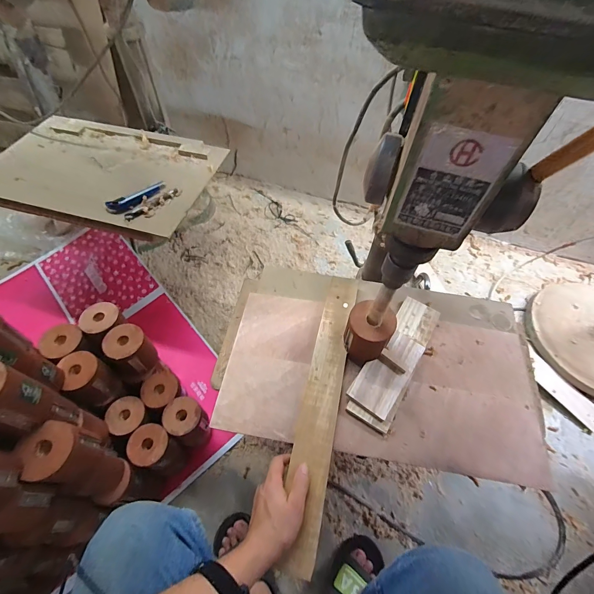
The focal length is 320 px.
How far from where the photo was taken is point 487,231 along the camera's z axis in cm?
33.7

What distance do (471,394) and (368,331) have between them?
233mm

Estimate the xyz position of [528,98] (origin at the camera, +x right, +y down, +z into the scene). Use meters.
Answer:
(0.151, -0.130, 0.207)

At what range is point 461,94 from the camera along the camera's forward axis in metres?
0.22

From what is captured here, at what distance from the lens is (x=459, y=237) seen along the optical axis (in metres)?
0.31

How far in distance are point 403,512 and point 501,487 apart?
26.2cm

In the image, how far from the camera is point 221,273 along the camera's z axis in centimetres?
109.0

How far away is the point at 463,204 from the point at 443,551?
1.353 ft

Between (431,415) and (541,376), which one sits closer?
(431,415)

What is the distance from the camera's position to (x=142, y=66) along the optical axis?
83.0 cm

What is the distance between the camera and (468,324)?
0.65m

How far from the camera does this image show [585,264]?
1168 millimetres

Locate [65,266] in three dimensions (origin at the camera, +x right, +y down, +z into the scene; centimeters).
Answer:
(-77.9, -10.3, 106.9)

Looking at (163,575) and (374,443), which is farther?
(374,443)

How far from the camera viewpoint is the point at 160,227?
2.500ft

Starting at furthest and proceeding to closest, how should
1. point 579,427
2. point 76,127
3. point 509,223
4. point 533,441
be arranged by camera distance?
point 76,127 → point 579,427 → point 533,441 → point 509,223

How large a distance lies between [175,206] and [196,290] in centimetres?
31.9

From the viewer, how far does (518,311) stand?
104.9cm

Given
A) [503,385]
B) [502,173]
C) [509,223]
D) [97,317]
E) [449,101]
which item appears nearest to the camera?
[449,101]

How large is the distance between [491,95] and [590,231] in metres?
1.19

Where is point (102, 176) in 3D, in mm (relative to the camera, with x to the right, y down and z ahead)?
(-523, -324, 852)

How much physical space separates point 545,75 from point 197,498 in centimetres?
91.9

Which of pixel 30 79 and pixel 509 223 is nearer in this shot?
pixel 509 223
